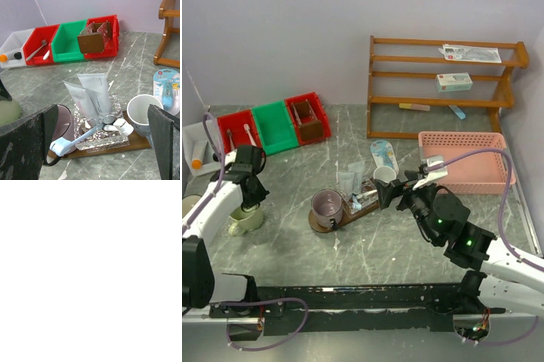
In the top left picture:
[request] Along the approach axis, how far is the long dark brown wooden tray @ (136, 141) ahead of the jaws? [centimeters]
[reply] 6.5
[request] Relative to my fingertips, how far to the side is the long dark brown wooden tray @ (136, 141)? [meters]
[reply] right: 0.068
